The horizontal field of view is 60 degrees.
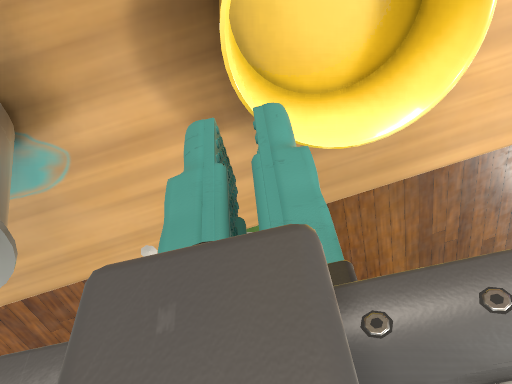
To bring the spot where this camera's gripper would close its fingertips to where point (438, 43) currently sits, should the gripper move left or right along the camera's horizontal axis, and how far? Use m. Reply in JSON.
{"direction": "right", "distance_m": 0.110}

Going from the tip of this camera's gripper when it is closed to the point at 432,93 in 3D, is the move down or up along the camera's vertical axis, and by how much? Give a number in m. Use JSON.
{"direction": "up", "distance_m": 0.039}

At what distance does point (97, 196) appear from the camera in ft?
1.016

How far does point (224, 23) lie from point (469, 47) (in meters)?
0.133

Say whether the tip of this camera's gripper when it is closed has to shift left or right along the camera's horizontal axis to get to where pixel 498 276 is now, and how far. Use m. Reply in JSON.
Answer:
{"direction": "right", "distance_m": 0.042}

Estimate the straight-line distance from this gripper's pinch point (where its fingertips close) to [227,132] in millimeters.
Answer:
145

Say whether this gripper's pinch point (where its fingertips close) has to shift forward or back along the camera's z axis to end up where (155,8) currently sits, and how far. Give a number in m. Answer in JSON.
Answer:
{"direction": "forward", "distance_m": 0.087}

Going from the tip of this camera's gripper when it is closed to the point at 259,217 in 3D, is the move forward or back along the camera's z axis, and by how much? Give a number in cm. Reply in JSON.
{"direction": "back", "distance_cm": 4.9}

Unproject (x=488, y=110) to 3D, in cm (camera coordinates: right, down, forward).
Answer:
(17.3, -6.1, 33.2)

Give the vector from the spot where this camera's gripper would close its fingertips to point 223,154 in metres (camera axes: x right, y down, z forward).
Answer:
(-0.006, 0.004, -0.011)

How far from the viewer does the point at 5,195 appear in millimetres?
215

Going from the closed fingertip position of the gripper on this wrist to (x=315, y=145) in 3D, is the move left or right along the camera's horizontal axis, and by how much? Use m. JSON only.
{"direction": "right", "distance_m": 0.038}

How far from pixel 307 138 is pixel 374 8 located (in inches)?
3.55

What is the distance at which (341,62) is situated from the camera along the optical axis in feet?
0.922

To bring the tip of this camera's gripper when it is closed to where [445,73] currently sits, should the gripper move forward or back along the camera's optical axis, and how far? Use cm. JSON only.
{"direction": "forward", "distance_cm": 9.2}

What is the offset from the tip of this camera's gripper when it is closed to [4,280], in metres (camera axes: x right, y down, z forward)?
(-0.110, 0.057, 0.045)

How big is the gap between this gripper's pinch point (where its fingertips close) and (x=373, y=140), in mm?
124

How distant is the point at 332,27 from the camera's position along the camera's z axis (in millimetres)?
266

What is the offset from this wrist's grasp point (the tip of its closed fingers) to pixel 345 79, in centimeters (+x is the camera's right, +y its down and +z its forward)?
(6.2, -5.6, 13.1)

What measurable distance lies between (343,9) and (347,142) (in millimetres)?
79
